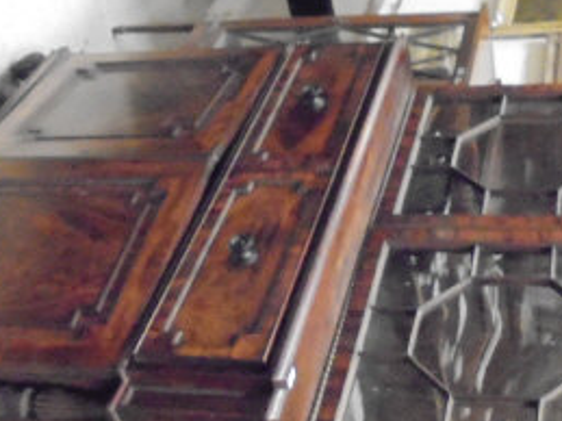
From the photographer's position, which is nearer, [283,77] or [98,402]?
[98,402]

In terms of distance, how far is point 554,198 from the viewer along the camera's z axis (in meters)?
1.57

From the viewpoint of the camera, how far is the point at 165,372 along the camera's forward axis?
4.18ft

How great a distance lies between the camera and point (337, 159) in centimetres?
150

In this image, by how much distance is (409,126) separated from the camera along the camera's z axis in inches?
69.6

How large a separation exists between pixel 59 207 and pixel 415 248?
54cm

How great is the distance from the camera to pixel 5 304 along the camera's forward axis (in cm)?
142

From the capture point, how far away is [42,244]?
1494 millimetres

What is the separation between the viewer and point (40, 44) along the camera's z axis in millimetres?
2158

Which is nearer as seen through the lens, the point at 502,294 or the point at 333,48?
the point at 502,294

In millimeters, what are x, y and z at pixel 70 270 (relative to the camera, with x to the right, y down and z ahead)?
(-292, 85, 1437)

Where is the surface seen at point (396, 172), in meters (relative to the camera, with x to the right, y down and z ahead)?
(0.20, -0.06, 1.67)

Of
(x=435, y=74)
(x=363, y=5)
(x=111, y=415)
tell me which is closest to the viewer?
(x=111, y=415)

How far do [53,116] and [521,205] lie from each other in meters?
0.82

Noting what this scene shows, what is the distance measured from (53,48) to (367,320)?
1.09m

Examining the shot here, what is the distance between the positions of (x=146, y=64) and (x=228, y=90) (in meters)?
0.24

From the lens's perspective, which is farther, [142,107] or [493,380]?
[142,107]

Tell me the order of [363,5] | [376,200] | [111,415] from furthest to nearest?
[363,5] > [376,200] > [111,415]

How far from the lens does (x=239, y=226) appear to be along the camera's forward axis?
143 centimetres

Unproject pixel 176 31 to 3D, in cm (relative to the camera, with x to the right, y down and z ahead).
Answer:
(-23, -41, 235)

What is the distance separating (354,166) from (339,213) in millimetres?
108

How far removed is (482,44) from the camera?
86.2 inches

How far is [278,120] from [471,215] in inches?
13.7
